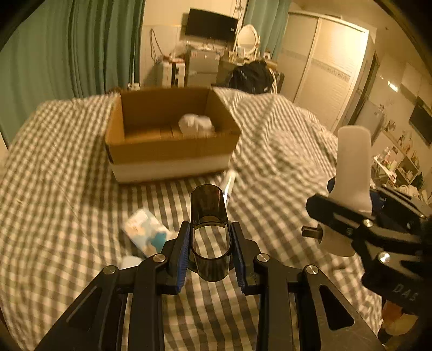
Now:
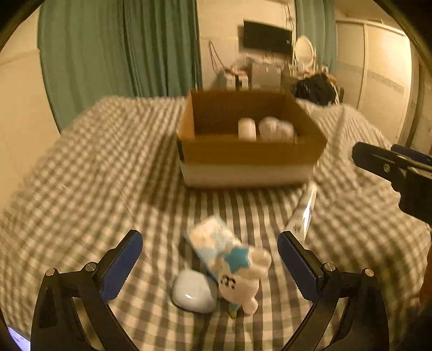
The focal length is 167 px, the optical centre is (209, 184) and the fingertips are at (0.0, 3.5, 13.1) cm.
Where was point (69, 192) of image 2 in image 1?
[24, 206]
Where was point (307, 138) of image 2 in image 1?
[223, 132]
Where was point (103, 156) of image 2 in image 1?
[46, 165]
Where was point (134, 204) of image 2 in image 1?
[77, 207]
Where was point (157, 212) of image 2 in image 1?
[97, 211]
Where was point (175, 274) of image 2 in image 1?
[119, 261]
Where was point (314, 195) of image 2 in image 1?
[232, 180]
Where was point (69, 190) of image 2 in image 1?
[24, 203]
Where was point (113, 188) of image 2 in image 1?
[59, 194]
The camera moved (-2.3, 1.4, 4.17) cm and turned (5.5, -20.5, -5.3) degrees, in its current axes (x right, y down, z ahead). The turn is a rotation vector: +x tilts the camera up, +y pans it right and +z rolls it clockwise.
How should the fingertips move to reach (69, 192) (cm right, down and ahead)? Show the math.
In image 1: (24, 206)
Lens distortion: too large to triangulate
Depth: about 17.4 cm
Right of the camera: about -19.9 cm
Down from the camera: about 1.1 cm
Offset = (right, down, depth) - fingertips = (-19.9, 1.1, 17.4) - (0.0, 3.5, 13.1) = (-19.9, -2.4, 4.3) cm
Would closing now pinch that exact spot? no
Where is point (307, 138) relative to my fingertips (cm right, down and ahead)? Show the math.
In image 1: (223, 132)
Lens distortion: too large to triangulate
Depth: about 24.2 cm
Right of the camera: about 16.9 cm
Down from the camera: about -7.9 cm
Offset = (right, down, depth) - fingertips = (16.9, -7.9, 24.2) - (0.0, 3.5, 13.1) = (16.9, -11.4, 11.1) cm
Would closing now pinch that exact spot? no
